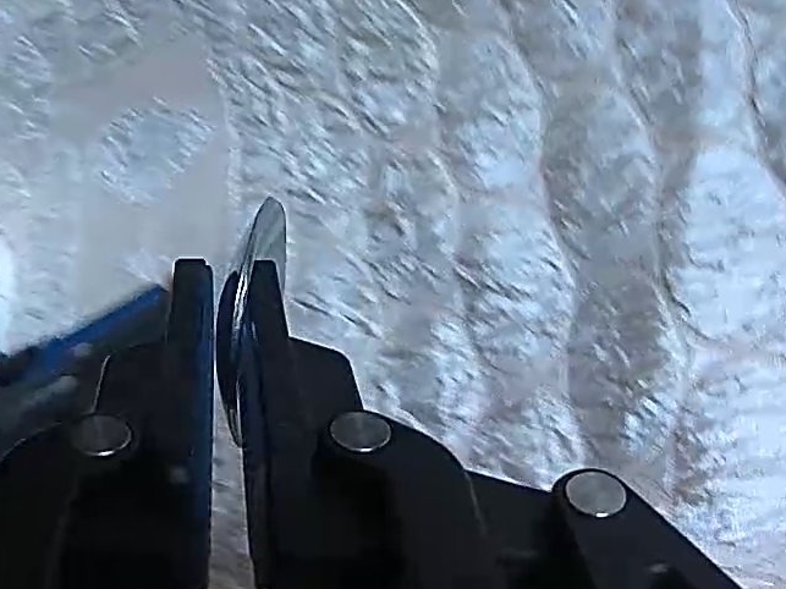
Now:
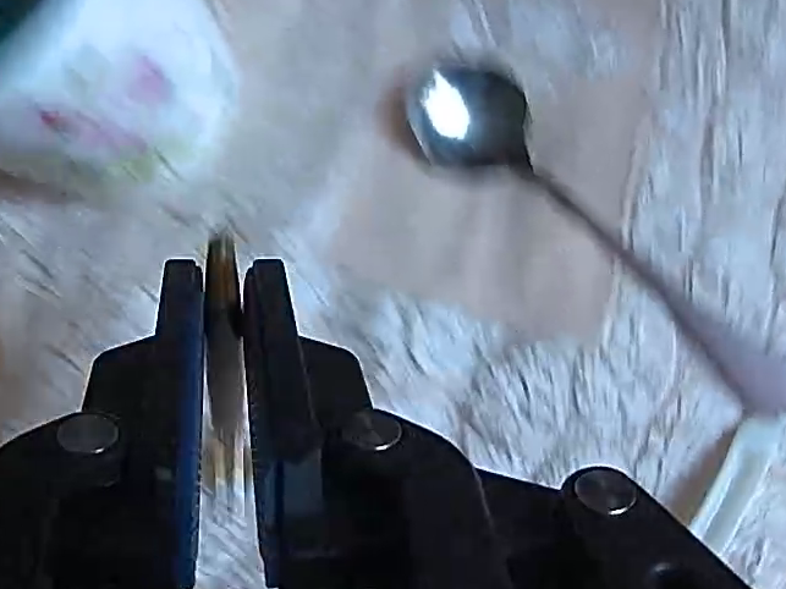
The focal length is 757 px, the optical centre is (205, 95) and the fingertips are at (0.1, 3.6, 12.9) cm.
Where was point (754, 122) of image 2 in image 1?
[321, 137]
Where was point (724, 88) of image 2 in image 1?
[286, 119]
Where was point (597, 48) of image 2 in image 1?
[187, 136]
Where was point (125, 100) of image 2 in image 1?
out of view
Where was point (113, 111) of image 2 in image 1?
out of view
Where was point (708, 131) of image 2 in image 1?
[284, 167]
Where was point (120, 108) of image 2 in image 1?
out of view
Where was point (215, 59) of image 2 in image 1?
out of view
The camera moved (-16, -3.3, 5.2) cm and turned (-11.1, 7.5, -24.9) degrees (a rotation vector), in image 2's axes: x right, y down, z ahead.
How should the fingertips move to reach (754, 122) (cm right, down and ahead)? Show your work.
In image 1: (321, 137)
Lens distortion: too large to triangulate
Estimated depth: about 18.5 cm
Right of the camera: about 16.7 cm
Down from the camera: about 0.8 cm
Offset = (right, down, depth) - fingertips = (16.7, 0.8, 18.5) - (0.1, 3.6, 12.9) = (16.6, -2.8, 5.6) cm
Would the fingertips close on that exact spot? no
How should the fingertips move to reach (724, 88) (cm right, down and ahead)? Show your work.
In image 1: (286, 119)
Lens distortion: too large to triangulate
Estimated depth: about 19.2 cm
Right of the camera: about 15.9 cm
Down from the camera: about -0.2 cm
Offset = (right, down, depth) - fingertips = (15.9, -0.2, 19.2) - (0.1, 3.6, 12.9) = (15.8, -3.8, 6.3) cm
Would the fingertips close on that exact spot? no
